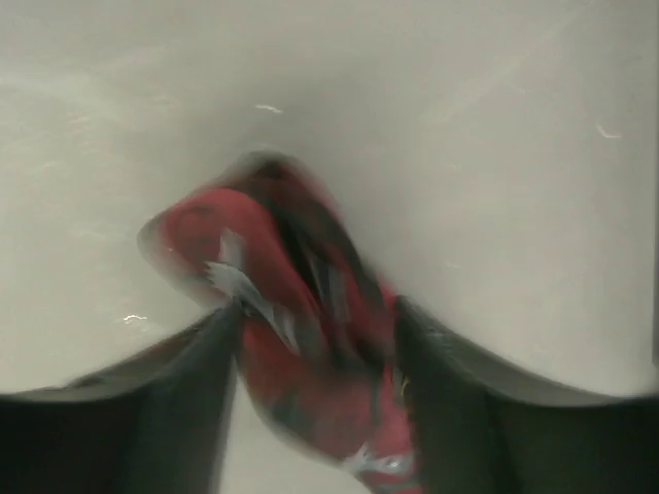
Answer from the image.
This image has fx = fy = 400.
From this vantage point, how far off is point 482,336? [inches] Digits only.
9.8

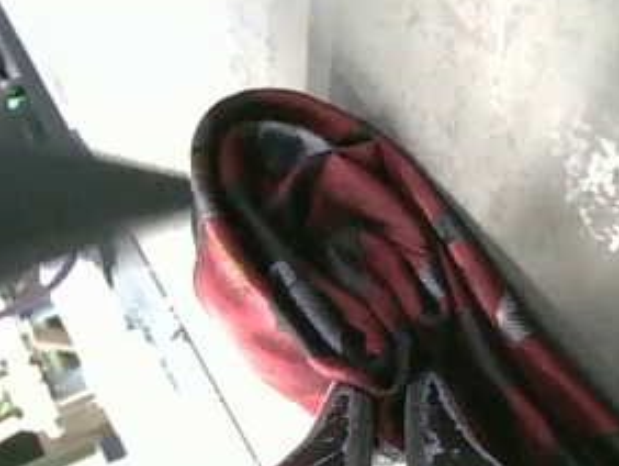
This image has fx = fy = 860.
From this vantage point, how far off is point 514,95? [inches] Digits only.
4.4

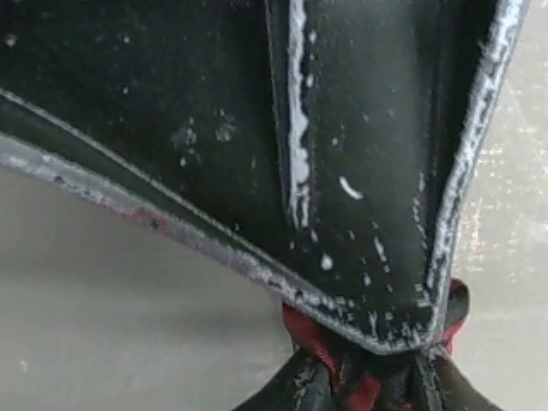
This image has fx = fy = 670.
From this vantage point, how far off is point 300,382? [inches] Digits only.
4.4

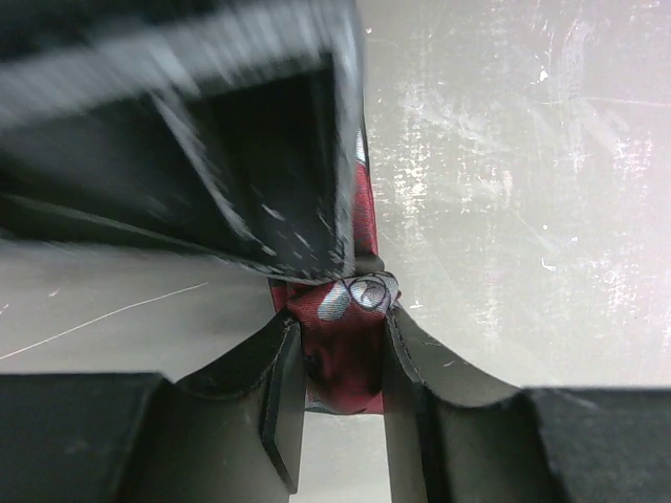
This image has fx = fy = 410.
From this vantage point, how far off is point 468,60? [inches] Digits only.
5.4

